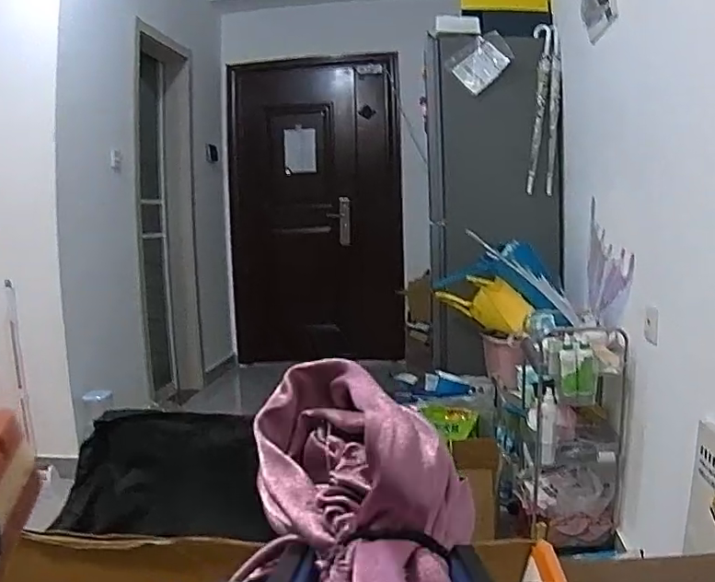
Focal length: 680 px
Query: Depth to pixel 5,152, please. [meters] Number only.
Result: 2.50
Query: is pixel 417,276 nearer to camera compared to pixel 568,439
Reply YES or NO.
Result: NO
Query: Tell me the distance from the camera to pixel 136,129. [meters] Number only.
Result: 3.29
